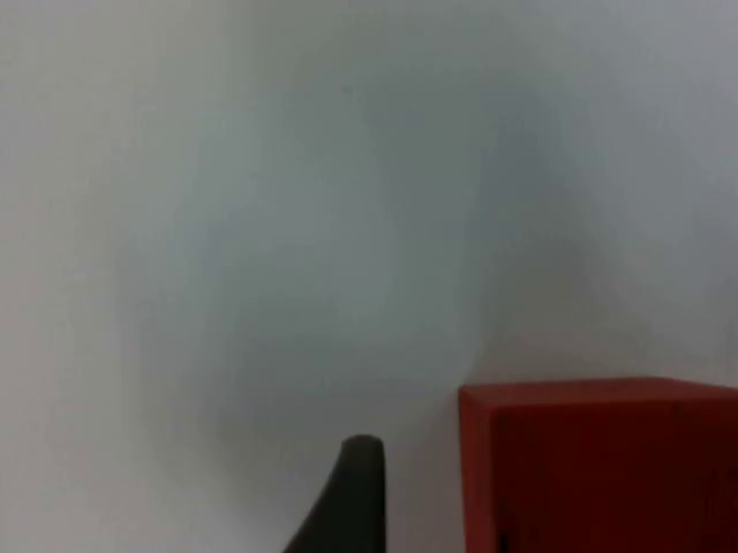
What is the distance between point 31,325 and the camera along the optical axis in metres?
0.175

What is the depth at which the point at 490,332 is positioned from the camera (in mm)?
172

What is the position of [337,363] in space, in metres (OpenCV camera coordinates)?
(-0.007, 0.016, 0.172)

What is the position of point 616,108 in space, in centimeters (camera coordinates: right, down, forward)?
(6.1, -4.7, 17.5)

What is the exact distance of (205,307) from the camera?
0.174 meters

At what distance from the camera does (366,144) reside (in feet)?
0.579

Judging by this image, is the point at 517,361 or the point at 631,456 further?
the point at 517,361

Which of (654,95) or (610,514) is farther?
(654,95)

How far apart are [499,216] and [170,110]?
8.7 centimetres

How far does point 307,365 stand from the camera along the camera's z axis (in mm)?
172

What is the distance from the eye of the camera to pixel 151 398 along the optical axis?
17.3cm

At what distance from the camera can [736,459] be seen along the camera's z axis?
12.1cm

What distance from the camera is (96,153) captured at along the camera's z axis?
17.8 cm

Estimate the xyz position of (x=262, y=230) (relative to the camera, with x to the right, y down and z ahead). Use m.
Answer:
(-0.026, -0.016, 0.175)

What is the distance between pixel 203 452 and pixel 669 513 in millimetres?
104

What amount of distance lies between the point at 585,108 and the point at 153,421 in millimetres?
131

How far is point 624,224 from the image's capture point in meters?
0.173

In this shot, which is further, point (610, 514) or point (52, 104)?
point (52, 104)

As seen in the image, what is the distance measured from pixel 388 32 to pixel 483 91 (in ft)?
0.093

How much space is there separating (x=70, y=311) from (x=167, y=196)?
3.7 centimetres

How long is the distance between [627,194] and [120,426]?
13.6 centimetres
